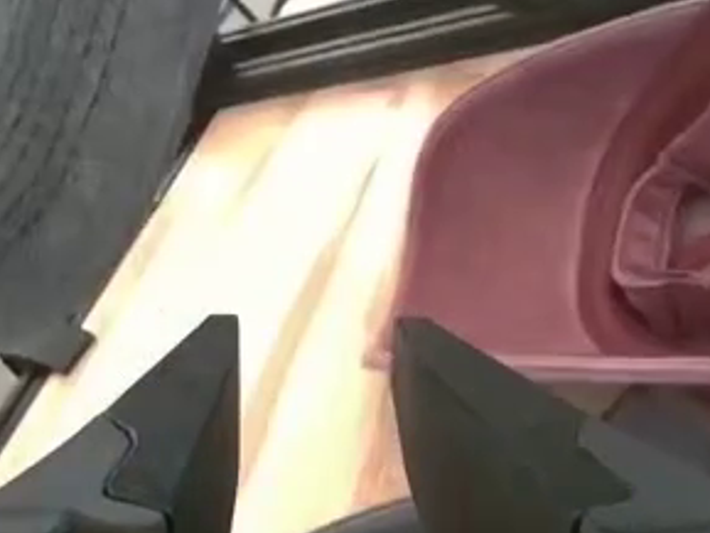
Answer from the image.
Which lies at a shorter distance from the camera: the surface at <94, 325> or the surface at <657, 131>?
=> The surface at <657, 131>
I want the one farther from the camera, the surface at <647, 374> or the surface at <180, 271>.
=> The surface at <180, 271>
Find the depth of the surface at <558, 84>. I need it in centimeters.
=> 31.1 centimeters
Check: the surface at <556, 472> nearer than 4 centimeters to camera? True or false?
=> False
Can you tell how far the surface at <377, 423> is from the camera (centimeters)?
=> 29.5 centimeters
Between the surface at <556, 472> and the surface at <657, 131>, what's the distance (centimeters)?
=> 25.4 centimeters
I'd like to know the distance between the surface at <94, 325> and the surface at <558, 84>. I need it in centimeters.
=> 25.4 centimeters
